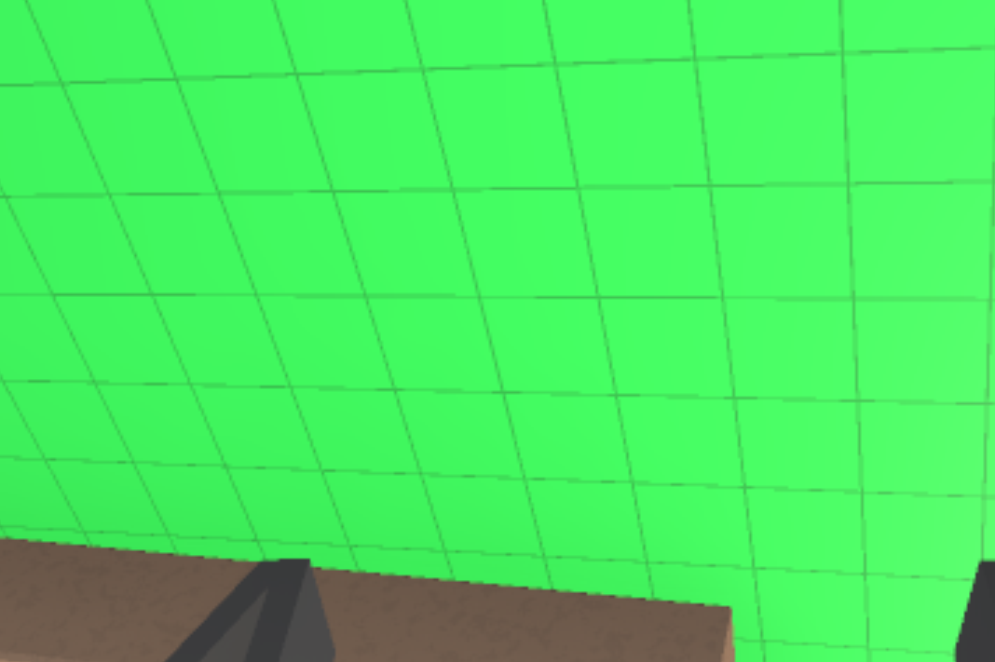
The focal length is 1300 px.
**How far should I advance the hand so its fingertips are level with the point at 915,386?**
0.019 meters

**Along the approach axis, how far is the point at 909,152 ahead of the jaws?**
0.022 meters

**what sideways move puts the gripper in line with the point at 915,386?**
right by 0.029 meters

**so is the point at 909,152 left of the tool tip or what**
nope

